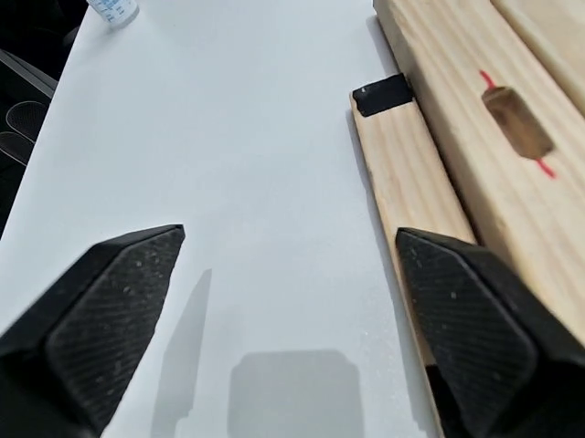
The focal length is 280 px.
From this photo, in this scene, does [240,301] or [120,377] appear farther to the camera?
[240,301]

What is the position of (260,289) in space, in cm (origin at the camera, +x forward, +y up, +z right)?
(12.5, -2.9, -1.4)

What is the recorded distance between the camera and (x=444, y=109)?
0.114 metres

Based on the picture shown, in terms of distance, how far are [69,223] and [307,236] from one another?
6.99 inches

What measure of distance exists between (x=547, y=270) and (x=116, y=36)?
424 mm

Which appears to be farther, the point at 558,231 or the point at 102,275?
the point at 558,231

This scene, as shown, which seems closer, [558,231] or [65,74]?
[558,231]

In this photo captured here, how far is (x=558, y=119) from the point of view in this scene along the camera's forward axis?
9.7cm

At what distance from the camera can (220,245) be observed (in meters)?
0.142

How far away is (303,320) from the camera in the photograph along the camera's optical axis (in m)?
0.113

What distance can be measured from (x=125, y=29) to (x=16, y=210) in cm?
22.9

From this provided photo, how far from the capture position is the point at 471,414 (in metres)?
0.062

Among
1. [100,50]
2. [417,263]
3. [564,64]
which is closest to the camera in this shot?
[417,263]

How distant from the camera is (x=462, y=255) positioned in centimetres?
6.5

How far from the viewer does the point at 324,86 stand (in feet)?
0.532

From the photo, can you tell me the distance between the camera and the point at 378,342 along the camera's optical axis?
0.101m

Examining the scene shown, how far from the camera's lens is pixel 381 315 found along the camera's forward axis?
0.341 feet

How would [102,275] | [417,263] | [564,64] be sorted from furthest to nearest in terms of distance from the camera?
1. [564,64]
2. [417,263]
3. [102,275]

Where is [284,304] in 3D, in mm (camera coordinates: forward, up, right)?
(118, -34, -3)

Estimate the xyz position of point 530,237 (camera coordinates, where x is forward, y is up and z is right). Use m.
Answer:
(0.085, -0.004, 0.073)

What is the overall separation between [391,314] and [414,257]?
32mm

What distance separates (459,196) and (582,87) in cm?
5.9
